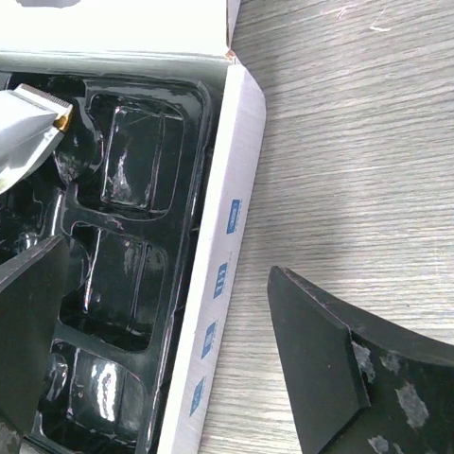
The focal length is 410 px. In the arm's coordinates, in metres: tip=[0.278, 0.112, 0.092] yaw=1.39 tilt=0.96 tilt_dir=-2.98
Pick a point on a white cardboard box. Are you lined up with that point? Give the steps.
White cardboard box: at (146, 37)
Going straight down, the gripper lands at: (190, 267)
Offset right in the picture ≈ -0.017 m
Offset up in the picture ≈ 0.098 m
Picture right, in the arm's axes = (cos(yaw), sin(yaw)) = (cos(1.39), sin(1.39)) = (0.180, 0.984)
Picture up, in the arm's axes = (-sin(yaw), cos(yaw)) = (-0.984, 0.180)
Move = offset right × picture right + offset up × picture up = -0.017 × (0.180, 0.984) + 0.098 × (-0.984, 0.180) = (-0.099, 0.001) m
Target = tip + move = (0.278, 0.112) + (-0.099, 0.001) = (0.179, 0.113) m
Length of the move = √((-0.099)² + 0.001²) = 0.099 m
Lined up (within 0.02 m)? 0.099 ≥ 0.02, so no
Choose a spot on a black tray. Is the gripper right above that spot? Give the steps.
Black tray: at (113, 194)
Going straight down, the gripper lands at: (190, 267)
Offset right in the picture ≈ -0.043 m
Offset up in the picture ≈ 0.033 m
Picture right, in the arm's axes = (cos(yaw), sin(yaw)) = (cos(1.39), sin(1.39)) = (0.180, 0.984)
Picture up, in the arm's axes = (-sin(yaw), cos(yaw)) = (-0.984, 0.180)
Move = offset right × picture right + offset up × picture up = -0.043 × (0.180, 0.984) + 0.033 × (-0.984, 0.180) = (-0.040, -0.036) m
Target = tip + move = (0.278, 0.112) + (-0.040, -0.036) = (0.238, 0.076) m
Length of the move = √((-0.040)² + (-0.036)²) = 0.054 m
Lined up (within 0.02 m)? 0.054 ≥ 0.02, so no
